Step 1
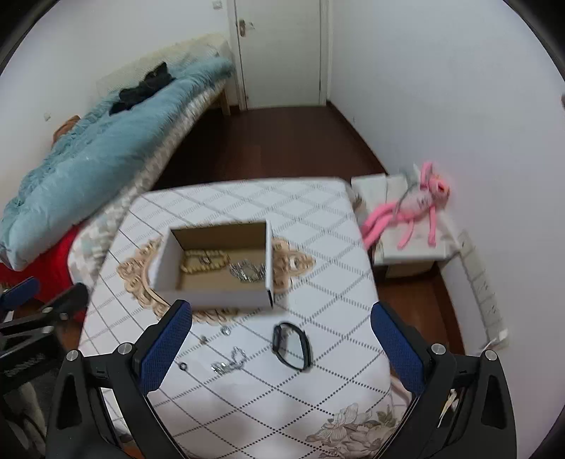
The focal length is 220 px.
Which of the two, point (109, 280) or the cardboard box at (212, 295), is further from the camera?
The more distant is point (109, 280).
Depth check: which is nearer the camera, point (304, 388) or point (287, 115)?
Point (304, 388), I think.
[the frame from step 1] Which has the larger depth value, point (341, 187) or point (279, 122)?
I think point (279, 122).
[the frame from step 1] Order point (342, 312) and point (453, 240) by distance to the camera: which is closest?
Point (342, 312) is the nearer one.
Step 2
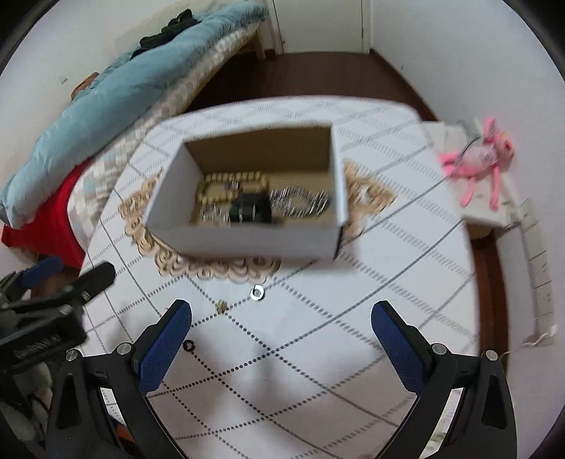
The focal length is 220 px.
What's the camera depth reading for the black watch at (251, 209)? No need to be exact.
I'd say 6 inches.
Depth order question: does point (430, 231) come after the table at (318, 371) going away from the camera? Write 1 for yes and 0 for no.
1
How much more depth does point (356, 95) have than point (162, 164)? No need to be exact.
About 29 inches further away.
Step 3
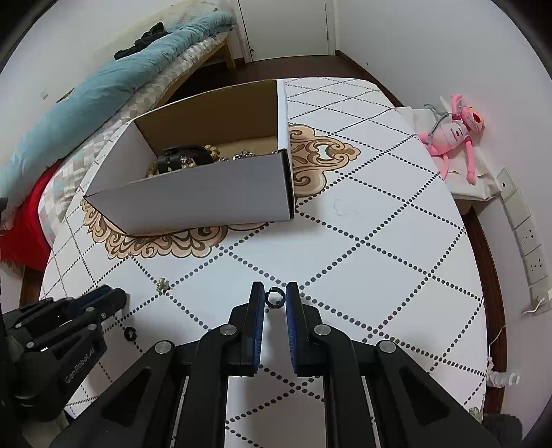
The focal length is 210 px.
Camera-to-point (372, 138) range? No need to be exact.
Point (372, 138) sits about 8 inches away.
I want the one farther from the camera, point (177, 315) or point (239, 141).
My answer is point (239, 141).
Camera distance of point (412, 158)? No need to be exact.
7 inches or so.
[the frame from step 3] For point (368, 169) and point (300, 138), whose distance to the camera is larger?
I'd go with point (300, 138).
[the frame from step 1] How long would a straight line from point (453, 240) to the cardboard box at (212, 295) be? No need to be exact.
Best guess: 31 inches.
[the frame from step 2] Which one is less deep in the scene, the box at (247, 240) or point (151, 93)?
Pretty sure it's the box at (247, 240).
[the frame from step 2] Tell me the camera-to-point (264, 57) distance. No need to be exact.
Point (264, 57) sits about 60 inches away.
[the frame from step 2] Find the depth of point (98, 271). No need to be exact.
Maybe 4 inches.
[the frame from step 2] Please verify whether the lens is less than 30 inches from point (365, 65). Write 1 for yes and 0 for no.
0
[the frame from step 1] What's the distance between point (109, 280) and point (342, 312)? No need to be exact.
That's roughly 18 inches.
